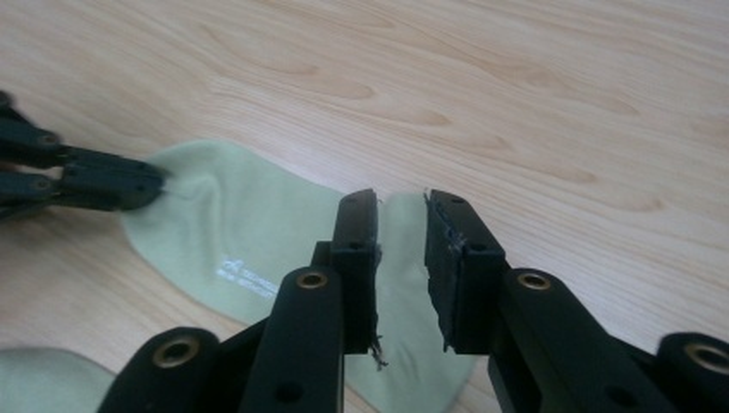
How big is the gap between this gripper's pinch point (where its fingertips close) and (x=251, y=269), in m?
0.094

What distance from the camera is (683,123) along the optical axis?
217 millimetres

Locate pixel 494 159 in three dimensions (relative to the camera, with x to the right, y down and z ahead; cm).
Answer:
(7.3, -2.7, 20.8)

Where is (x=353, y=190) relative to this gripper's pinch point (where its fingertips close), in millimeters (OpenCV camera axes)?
(-14, -18, 89)

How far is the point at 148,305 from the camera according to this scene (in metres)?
0.174

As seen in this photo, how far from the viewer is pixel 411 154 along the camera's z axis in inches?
8.28

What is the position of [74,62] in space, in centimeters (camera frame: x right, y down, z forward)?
(-19.8, -9.9, 25.4)

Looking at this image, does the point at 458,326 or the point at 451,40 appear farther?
the point at 451,40

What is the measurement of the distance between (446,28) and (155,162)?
207mm

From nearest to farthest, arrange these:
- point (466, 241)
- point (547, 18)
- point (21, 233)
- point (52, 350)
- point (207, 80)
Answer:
1. point (466, 241)
2. point (52, 350)
3. point (21, 233)
4. point (207, 80)
5. point (547, 18)

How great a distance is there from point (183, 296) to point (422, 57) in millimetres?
201

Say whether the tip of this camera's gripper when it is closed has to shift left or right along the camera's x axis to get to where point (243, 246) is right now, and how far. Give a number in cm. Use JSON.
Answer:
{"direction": "left", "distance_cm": 6.8}

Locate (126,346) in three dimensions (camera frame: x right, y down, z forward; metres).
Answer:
(-0.106, 0.063, 0.166)

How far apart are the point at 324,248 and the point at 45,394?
157 mm

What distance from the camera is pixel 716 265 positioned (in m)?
0.178

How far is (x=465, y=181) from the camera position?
202mm

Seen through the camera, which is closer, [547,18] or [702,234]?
[702,234]

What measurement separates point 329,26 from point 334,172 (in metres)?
0.123

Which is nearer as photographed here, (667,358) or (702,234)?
(667,358)

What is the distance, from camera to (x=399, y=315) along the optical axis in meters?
0.169

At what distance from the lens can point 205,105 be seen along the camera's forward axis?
0.231 meters

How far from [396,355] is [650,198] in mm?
157

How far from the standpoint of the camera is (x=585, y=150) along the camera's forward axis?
20.9cm

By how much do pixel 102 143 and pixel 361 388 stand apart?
0.663ft

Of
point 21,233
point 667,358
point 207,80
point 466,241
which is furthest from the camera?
point 207,80

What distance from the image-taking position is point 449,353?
0.162 metres

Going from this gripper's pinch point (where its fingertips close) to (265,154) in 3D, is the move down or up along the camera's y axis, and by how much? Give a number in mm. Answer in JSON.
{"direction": "up", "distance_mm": 39}
